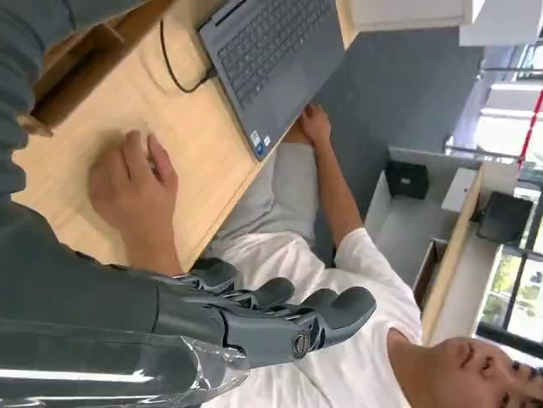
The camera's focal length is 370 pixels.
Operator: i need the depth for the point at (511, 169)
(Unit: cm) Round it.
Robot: From the viewpoint of this photo, the point at (511, 169) is 261 centimetres away.
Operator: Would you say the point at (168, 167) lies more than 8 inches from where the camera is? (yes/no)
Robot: yes
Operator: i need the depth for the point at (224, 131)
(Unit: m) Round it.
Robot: Measured from the camera, the point at (224, 131) is 0.60 metres away.
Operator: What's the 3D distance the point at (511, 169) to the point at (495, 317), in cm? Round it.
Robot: Between the point at (511, 169) and the point at (495, 317), the distance is 279 centimetres.
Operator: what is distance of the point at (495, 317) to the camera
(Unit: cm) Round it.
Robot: The depth of the point at (495, 317) is 456 centimetres.
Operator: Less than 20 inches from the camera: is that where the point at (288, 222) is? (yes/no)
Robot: no
